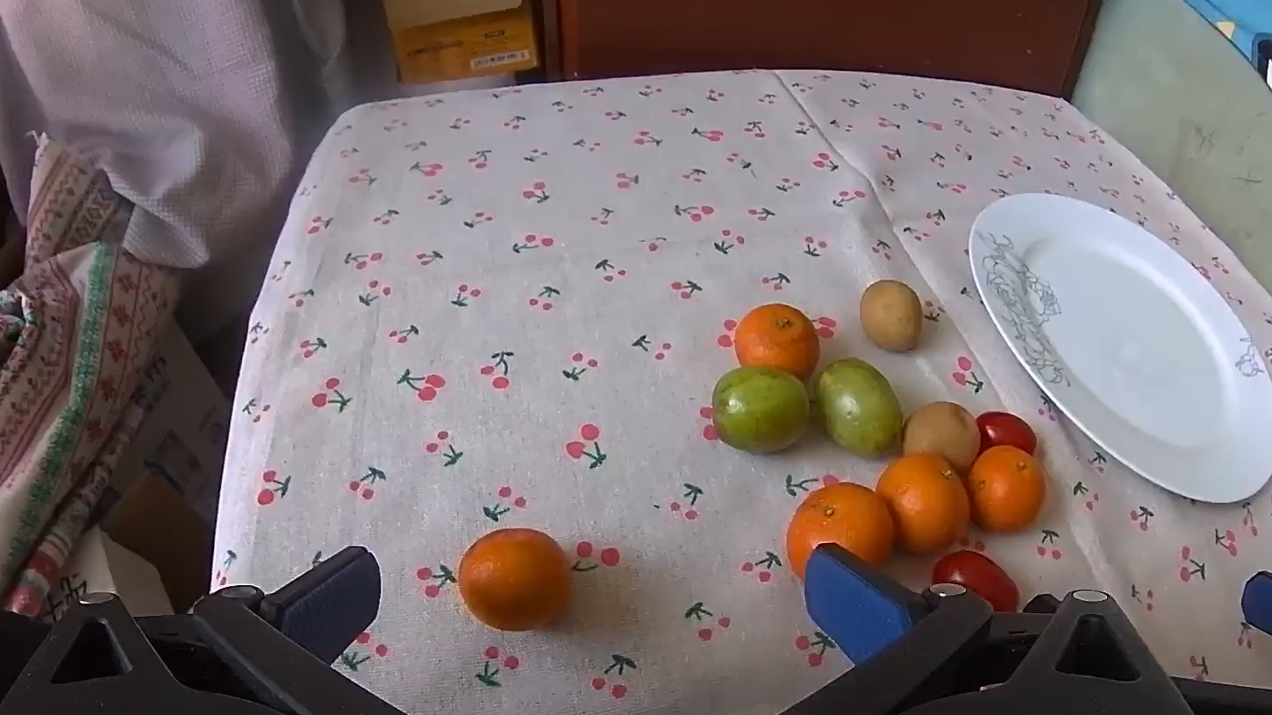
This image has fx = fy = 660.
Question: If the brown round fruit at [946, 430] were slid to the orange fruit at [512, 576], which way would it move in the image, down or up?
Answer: down

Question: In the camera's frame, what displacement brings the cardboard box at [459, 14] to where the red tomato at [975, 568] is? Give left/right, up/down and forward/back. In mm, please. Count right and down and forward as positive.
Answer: (232, 380, -320)

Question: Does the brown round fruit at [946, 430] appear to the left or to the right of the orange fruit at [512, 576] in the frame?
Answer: right

